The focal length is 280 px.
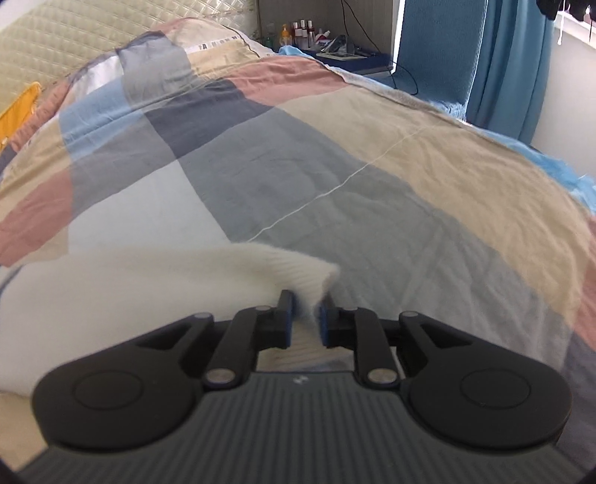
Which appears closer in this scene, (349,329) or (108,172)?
(349,329)

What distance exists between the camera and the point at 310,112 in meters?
0.381

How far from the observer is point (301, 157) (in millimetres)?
298

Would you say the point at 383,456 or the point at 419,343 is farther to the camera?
the point at 419,343

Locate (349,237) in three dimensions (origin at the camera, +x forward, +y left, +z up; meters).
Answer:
(0.209, -0.036, -0.005)

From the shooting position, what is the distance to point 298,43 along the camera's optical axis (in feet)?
3.674

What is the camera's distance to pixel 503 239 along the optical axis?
197 mm

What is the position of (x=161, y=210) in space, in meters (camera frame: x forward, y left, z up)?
(0.257, 0.147, 0.020)

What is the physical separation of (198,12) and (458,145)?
45.81 inches

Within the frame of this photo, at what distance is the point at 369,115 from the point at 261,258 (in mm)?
310

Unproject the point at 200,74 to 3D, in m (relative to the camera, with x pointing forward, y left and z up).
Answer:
(0.532, 0.238, 0.361)

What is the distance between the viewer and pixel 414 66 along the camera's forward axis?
0.934m

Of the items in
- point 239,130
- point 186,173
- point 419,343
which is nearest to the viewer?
point 419,343

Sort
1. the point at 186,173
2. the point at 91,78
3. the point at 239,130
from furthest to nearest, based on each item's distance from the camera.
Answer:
the point at 91,78 → the point at 239,130 → the point at 186,173

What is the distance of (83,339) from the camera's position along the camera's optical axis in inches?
5.16

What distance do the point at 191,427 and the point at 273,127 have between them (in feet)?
1.193

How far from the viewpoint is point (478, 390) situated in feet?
0.147

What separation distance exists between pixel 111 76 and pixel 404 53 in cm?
110.6

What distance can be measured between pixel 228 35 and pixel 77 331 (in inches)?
31.30

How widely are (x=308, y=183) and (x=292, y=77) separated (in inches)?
13.63

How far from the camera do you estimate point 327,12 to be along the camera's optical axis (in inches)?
44.96

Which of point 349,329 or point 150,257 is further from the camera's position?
point 150,257

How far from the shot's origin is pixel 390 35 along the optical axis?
98.9 cm
